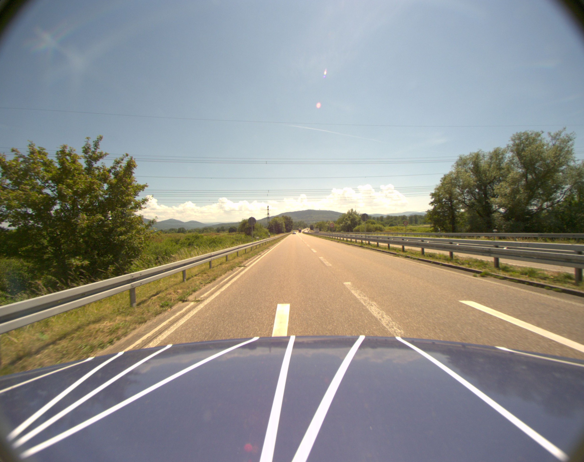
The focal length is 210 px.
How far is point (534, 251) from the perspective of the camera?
20.2ft

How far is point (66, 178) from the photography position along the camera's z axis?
6.63 m

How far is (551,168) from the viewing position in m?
25.1

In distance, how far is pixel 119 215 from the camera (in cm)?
772

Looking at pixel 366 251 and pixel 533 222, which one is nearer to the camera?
pixel 366 251

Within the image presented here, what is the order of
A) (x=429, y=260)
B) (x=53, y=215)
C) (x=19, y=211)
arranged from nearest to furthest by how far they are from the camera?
1. (x=19, y=211)
2. (x=53, y=215)
3. (x=429, y=260)

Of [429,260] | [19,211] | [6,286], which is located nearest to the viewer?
[19,211]

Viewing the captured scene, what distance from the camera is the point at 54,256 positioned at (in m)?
6.88

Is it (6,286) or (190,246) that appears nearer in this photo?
(6,286)

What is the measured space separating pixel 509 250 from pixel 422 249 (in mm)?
6240

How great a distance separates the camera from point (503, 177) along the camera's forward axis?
31.8 m

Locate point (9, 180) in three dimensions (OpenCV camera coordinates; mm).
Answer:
(-9239, -1716, 6669)

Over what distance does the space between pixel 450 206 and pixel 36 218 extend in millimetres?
48986

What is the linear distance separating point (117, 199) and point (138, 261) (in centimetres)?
251

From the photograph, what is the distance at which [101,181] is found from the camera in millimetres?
7006

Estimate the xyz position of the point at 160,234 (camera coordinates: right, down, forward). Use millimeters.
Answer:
(-5508, 41, 8489)

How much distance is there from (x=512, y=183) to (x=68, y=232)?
40.4 meters

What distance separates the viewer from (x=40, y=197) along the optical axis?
6.17 meters

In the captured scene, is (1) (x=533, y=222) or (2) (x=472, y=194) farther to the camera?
(2) (x=472, y=194)

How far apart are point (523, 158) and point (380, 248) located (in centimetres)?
2889

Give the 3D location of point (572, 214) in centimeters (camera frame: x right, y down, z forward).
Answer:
(3551, -239, 2608)

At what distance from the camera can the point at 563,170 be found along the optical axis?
29.4m

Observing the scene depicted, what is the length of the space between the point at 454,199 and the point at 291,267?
4142 centimetres
